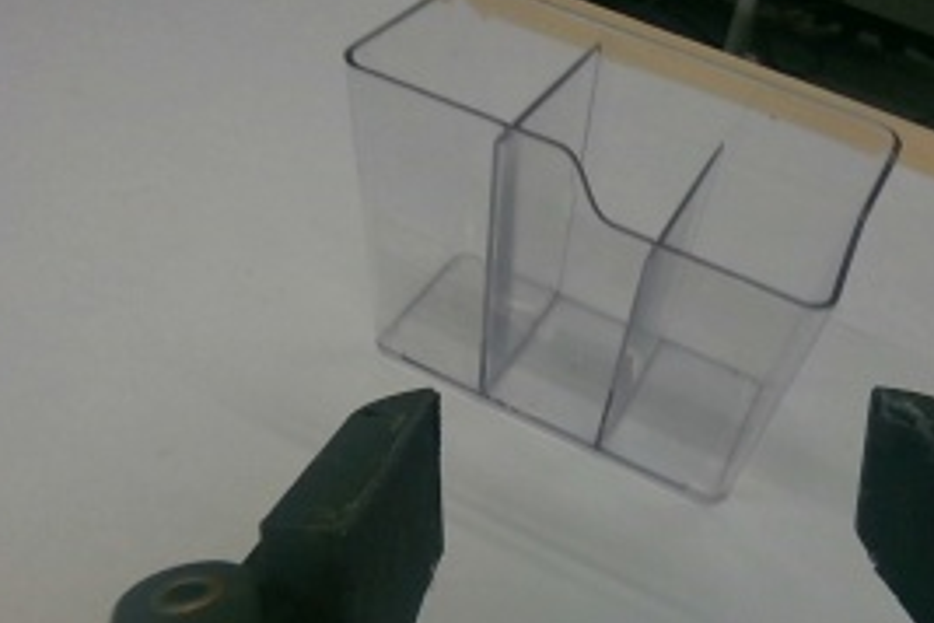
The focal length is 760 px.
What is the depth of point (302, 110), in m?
0.33
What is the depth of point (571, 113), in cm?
20.9
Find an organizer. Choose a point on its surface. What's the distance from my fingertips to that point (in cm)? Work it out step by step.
Where the fingertips would meet: at (642, 442), depth ≈ 11.2 cm
Organizer: at (624, 278), depth ≈ 18.7 cm
Ahead = object depth - fingertip depth = 18.7 - 11.2 = 7.5 cm
Right of the fingertips ≈ 0.1 cm
Down from the fingertips ≈ -3.6 cm
Total distance = √(ahead² + right² + down²) = √(7.5² + 0.1² + (-3.6)²) = 8.3 cm
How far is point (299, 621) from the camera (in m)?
0.07
